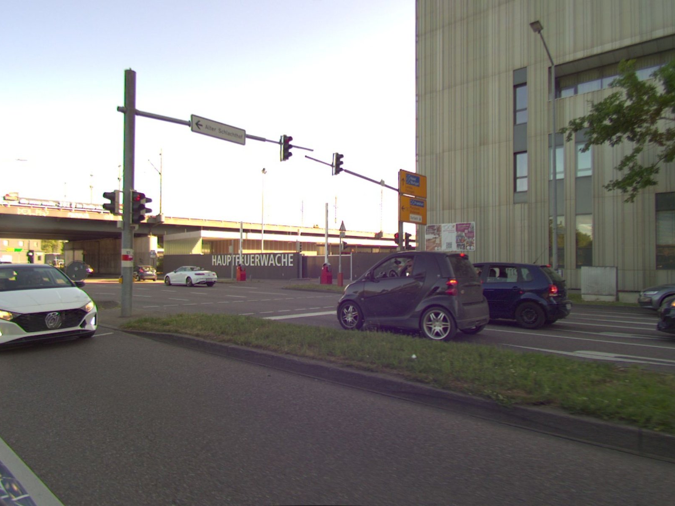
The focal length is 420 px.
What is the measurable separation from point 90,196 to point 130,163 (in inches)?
2482

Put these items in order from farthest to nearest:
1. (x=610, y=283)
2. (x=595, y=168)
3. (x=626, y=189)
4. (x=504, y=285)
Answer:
(x=595, y=168)
(x=626, y=189)
(x=610, y=283)
(x=504, y=285)

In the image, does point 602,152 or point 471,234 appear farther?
point 471,234

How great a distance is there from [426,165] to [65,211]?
131 feet

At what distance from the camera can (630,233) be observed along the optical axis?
71.3 ft

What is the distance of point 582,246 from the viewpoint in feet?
76.1

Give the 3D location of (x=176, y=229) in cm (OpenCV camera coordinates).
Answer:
(-2160, -311, 5537)

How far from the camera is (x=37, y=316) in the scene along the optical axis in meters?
7.47

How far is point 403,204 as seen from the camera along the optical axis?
69.9ft

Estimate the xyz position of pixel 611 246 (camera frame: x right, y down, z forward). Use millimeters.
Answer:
(14016, -297, 22230)

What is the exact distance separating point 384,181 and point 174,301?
10.9 metres

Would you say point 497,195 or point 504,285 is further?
point 497,195

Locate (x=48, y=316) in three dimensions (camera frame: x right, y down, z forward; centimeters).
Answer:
(-535, 114, 757)

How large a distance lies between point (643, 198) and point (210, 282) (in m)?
24.7

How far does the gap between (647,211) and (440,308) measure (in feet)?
65.1

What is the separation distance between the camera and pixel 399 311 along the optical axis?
757 centimetres

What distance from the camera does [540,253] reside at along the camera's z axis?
2429 centimetres

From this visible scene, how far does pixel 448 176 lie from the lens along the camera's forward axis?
27.8 m

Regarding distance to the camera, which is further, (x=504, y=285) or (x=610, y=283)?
(x=610, y=283)

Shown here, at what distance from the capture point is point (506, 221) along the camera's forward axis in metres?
25.5

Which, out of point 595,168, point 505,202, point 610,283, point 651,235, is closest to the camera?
point 610,283

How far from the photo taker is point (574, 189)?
2329cm

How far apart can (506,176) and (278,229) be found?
4330 cm
